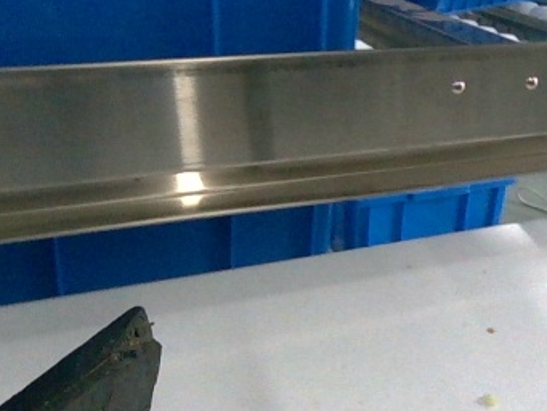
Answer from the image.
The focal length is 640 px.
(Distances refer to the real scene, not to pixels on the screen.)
Point (433, 16) from point (494, 111), distance? Round it.
Answer:
approx. 0.15 m
Point (536, 241) from point (498, 15), distance? Round it.
Answer:
approx. 0.33 m
Point (397, 154) from point (340, 191), distance? Round it.
Answer:
approx. 0.05 m
Can you tell how far point (494, 111) is from the camera? Round it.
Answer:
approx. 0.42 m
Which object lies further away from the lens, point (340, 191) or point (433, 16)?
Answer:
point (433, 16)
Given 0.3 m, is point (498, 15) nearer the camera than that? (yes/no)
Answer:
no
